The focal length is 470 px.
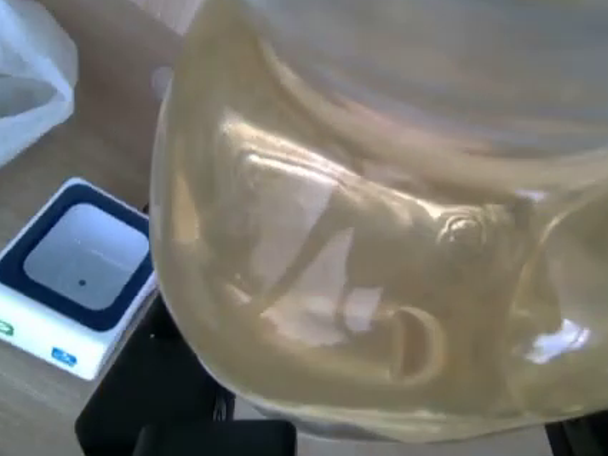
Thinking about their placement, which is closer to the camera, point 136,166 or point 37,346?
point 37,346

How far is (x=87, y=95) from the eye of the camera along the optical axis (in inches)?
19.45

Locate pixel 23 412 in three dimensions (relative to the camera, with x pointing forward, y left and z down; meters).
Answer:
(0.332, 0.193, 0.127)

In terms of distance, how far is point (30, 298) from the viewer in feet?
1.024

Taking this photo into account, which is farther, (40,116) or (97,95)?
(97,95)

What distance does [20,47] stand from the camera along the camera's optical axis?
0.416m

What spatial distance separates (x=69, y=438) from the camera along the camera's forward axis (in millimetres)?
334

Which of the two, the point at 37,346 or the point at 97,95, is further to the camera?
the point at 97,95

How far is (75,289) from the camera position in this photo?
328 millimetres

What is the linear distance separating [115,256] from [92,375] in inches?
3.28

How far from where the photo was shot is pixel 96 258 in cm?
34.4

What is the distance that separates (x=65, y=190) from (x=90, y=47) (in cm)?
25.3

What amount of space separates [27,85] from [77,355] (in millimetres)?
263

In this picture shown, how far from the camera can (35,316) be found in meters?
0.311

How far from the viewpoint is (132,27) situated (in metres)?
0.577

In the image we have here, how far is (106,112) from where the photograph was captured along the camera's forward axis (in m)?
0.496

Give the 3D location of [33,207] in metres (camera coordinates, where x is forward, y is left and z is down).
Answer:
(0.409, 0.230, -0.017)

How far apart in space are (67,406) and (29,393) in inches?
1.07

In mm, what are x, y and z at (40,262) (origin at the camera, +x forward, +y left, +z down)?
(326, 179, 23)

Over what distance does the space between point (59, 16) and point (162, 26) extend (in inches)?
4.58

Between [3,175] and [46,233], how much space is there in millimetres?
119
